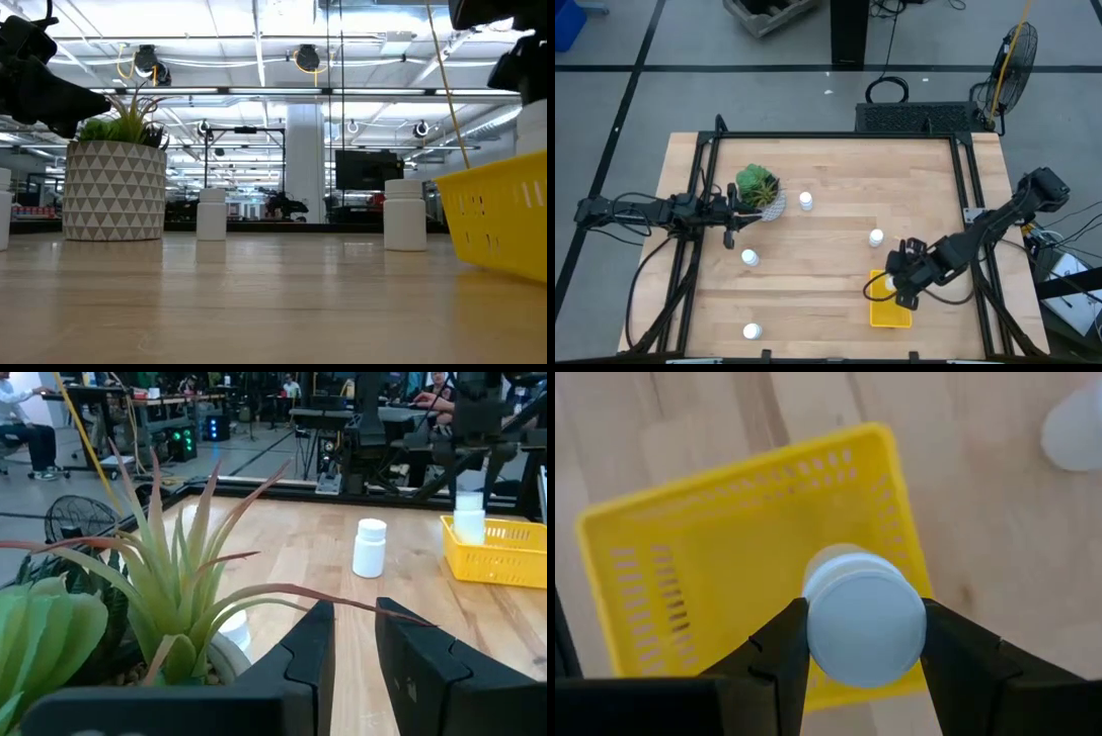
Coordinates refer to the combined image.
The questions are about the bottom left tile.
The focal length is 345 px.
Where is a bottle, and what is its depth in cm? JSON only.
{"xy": [468, 522], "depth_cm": 47.6}
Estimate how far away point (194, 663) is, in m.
0.126
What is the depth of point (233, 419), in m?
4.254
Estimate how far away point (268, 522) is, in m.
0.634
